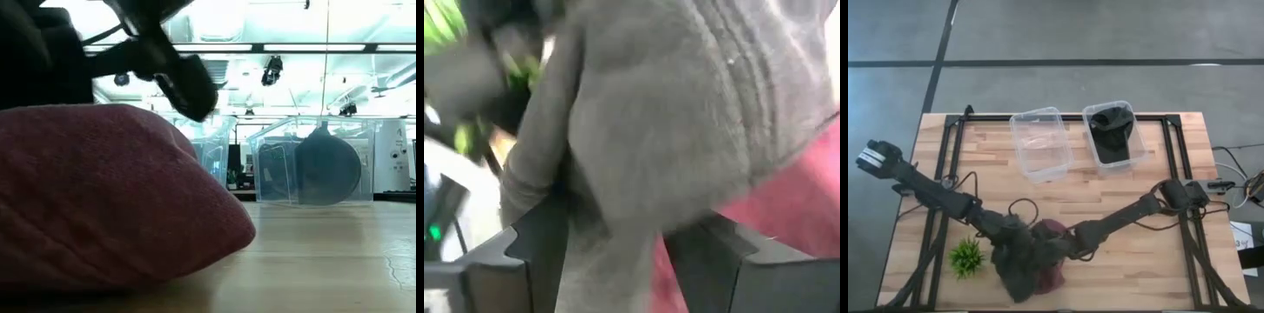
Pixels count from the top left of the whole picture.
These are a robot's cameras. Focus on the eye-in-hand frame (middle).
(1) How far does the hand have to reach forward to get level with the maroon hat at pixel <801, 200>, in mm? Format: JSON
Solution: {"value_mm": 37}
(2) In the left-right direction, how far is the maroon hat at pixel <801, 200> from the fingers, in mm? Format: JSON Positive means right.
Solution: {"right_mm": 102}
